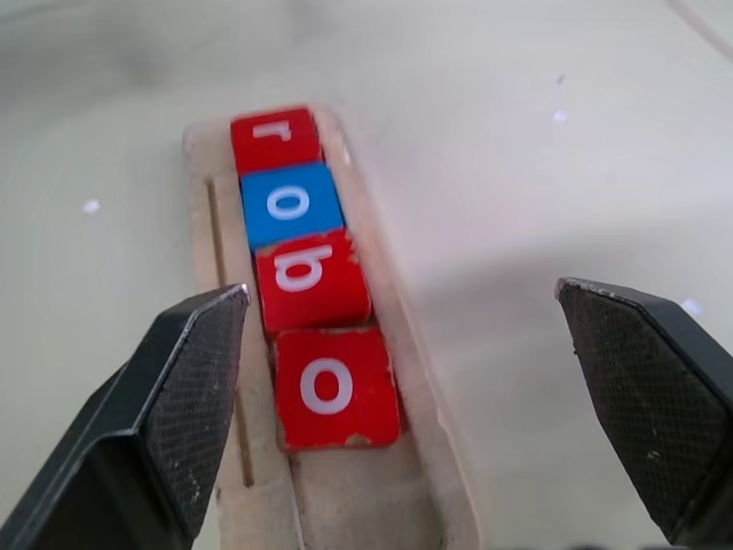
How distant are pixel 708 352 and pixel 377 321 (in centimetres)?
8.3

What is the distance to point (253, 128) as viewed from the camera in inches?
6.83

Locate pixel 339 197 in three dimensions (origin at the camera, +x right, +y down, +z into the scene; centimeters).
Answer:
(-0.8, -2.8, 16.2)

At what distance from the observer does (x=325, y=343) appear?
12.5 cm

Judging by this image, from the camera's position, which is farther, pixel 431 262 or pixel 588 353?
pixel 431 262

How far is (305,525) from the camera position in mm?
110

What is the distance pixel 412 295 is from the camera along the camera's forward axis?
0.144 m

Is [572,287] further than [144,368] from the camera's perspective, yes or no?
Yes

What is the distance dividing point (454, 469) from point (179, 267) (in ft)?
0.351

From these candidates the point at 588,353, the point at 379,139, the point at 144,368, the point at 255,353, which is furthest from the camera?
the point at 379,139

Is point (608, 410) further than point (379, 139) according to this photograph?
No

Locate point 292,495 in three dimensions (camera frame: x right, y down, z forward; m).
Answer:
(-0.017, 0.056, 0.113)

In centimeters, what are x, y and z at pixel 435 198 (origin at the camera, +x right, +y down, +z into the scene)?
(2.7, -2.8, 16.5)

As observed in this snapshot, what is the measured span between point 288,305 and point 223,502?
0.179 feet

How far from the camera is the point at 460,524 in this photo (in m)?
0.109

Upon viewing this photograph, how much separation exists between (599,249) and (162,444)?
5.60 inches

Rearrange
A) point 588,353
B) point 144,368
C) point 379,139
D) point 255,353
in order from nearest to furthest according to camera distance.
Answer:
point 144,368
point 588,353
point 255,353
point 379,139

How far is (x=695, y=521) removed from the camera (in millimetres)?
63

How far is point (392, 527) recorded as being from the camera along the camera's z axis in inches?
4.31

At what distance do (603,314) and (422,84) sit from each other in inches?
5.76

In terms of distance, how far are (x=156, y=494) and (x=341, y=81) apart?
18.1cm

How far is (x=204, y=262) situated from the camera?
5.90 inches

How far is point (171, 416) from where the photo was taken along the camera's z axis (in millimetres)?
63
